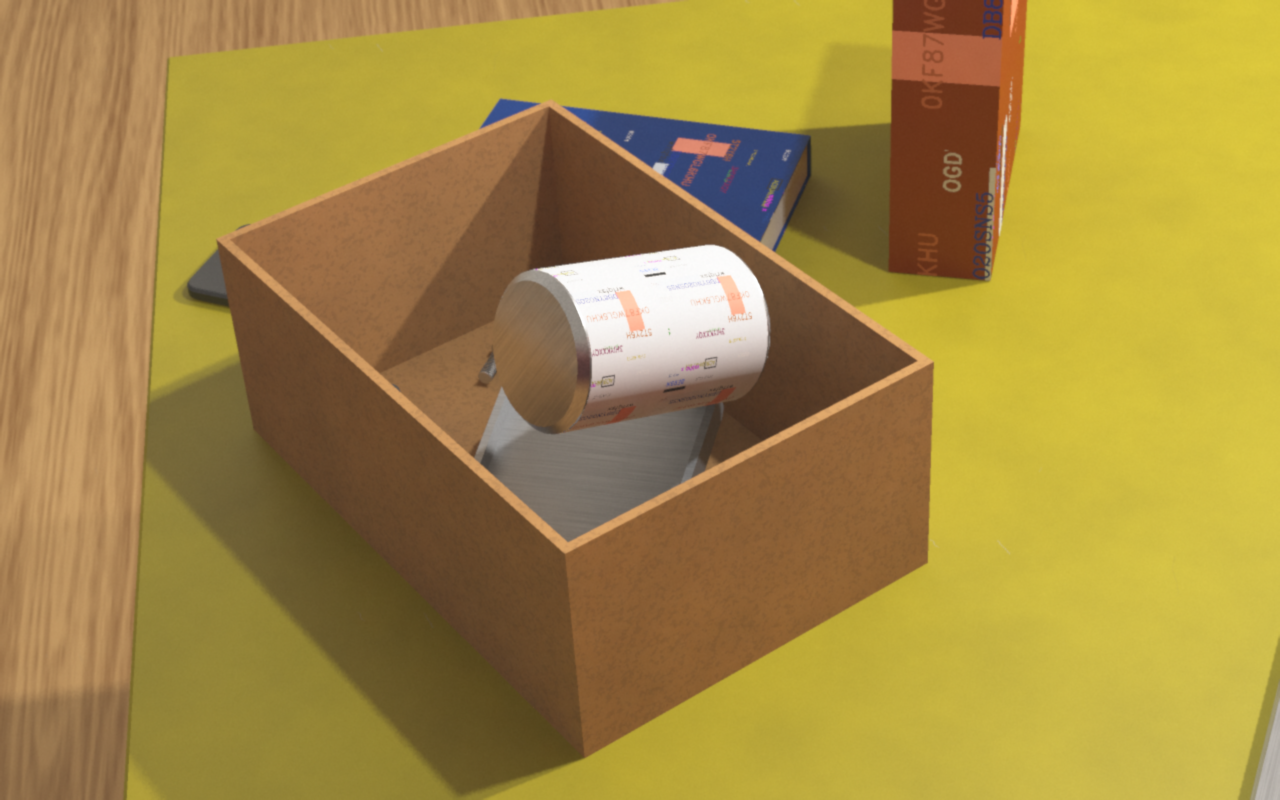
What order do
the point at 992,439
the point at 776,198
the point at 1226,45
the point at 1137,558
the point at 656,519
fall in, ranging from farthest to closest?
the point at 1226,45, the point at 776,198, the point at 992,439, the point at 1137,558, the point at 656,519

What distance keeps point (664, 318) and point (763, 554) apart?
113mm

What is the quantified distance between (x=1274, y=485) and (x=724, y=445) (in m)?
0.27

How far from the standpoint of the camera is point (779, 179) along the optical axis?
1.34m

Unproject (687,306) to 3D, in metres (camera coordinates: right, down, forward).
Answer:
(0.021, -0.042, 1.057)

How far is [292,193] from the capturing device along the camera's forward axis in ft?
4.61

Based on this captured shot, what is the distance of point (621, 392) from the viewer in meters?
1.04

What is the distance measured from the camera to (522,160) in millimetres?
1244

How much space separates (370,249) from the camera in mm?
1210

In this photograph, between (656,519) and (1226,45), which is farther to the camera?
(1226,45)

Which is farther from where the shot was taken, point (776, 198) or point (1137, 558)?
point (776, 198)

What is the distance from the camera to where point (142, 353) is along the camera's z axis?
2.51 meters

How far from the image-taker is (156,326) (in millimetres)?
1305

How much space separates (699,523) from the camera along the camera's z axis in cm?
100.1

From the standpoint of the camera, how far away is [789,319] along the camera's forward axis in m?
1.12

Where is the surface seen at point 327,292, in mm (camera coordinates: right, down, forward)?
(-160, -55, 1207)

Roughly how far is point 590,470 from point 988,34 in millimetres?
307

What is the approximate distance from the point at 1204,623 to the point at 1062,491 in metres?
0.11

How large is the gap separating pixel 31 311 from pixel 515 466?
5.125ft

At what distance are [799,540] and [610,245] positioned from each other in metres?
0.26

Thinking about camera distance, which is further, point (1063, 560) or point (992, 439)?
point (992, 439)

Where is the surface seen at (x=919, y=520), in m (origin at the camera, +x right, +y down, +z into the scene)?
(0.130, 0.056, 1.098)

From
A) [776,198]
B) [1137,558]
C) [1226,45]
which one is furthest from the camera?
[1226,45]
